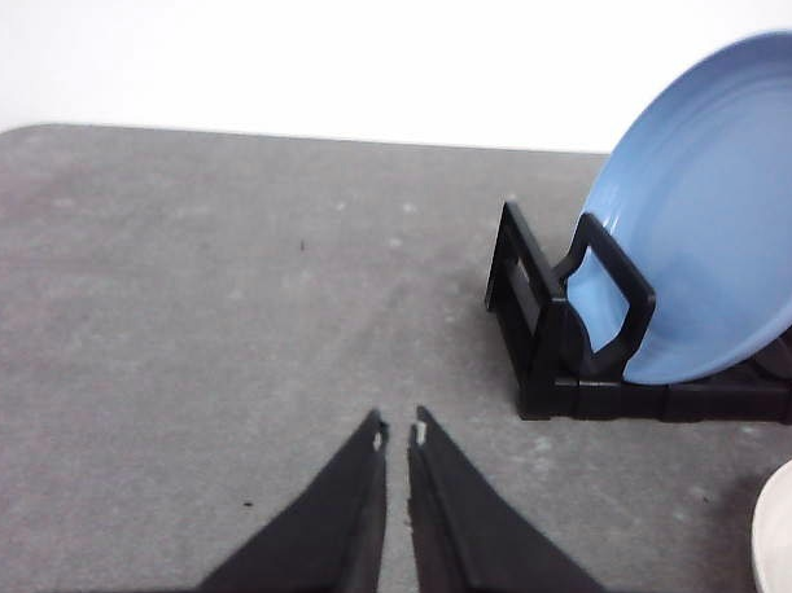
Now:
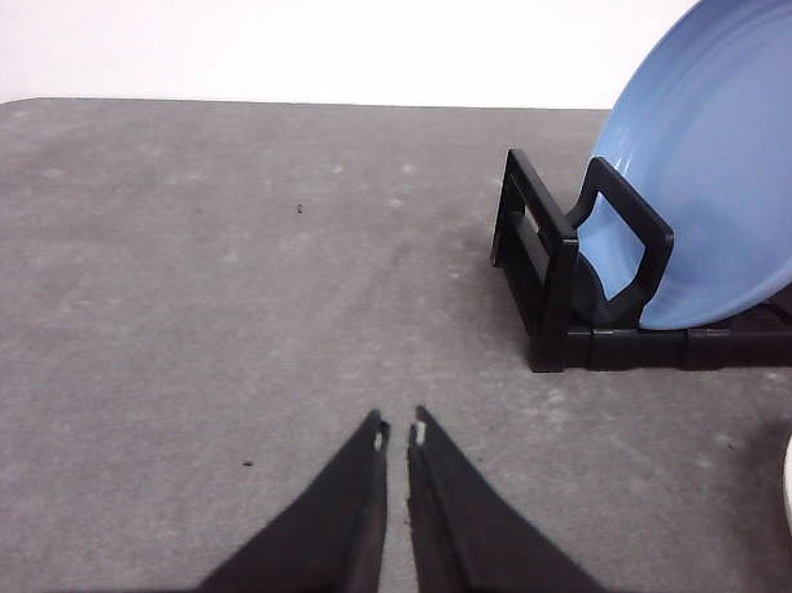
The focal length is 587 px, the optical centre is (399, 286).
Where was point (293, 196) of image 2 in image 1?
[297, 232]
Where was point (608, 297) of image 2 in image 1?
[594, 349]
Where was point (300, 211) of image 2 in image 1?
[303, 249]
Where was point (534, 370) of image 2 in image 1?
[523, 418]
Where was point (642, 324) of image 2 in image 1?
[625, 377]
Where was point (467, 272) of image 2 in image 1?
[461, 316]
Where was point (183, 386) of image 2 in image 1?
[188, 424]
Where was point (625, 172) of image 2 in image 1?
[613, 230]
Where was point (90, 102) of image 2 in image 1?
[101, 130]
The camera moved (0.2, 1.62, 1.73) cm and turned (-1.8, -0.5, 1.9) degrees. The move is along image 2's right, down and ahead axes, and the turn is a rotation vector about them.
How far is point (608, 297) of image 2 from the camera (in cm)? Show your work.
In image 1: (594, 349)
Lens distortion: small
Corrected for the turn = (594, 349) rotated by (1.8, 0.5, -1.9) degrees = (601, 324)
Disparity in y = 324 - 297 = 27 px
Pixels from centre = 324 - 286 = 38 px
Depth = (focal length × move down - pixels from centre × move ahead) / disparity = (587 × 1.62 - 38 × 1.73) / 27 = (950.94 - 65.74) / 27 = 885.2 / 27 = 32.8 cm
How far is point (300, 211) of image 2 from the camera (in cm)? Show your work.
In image 1: (303, 249)
Lens distortion: small
Corrected for the turn = (303, 249) rotated by (1.8, 0.5, -1.9) degrees = (307, 234)
Disparity in y = 234 - 211 = 23 px
Pixels from centre = 234 - 286 = -52 px
Depth = (focal length × move down - pixels from centre × move ahead) / disparity = (587 × 1.62 - (-52) × 1.73) / 23 = (950.94 - (-89.96)) / 23 = 1040.9 / 23 = 45.3 cm
